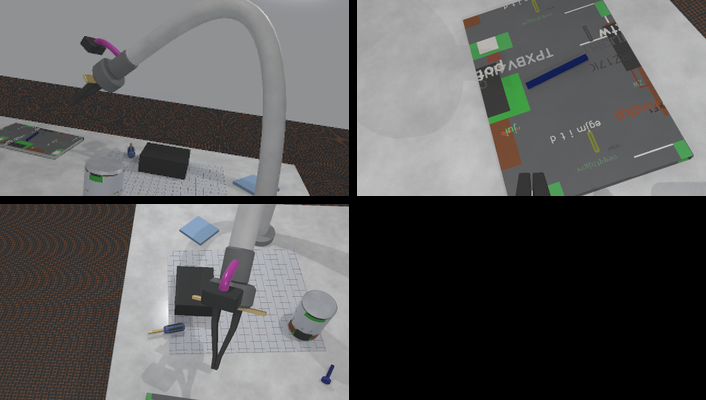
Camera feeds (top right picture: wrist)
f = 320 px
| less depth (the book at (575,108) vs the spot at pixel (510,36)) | book at (575,108) |
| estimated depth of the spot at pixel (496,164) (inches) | 12 |
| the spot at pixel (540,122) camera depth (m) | 0.30 |
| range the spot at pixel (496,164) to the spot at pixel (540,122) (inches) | 2 |
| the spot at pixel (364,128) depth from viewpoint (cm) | 34 |
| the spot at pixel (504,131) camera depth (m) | 0.30 |
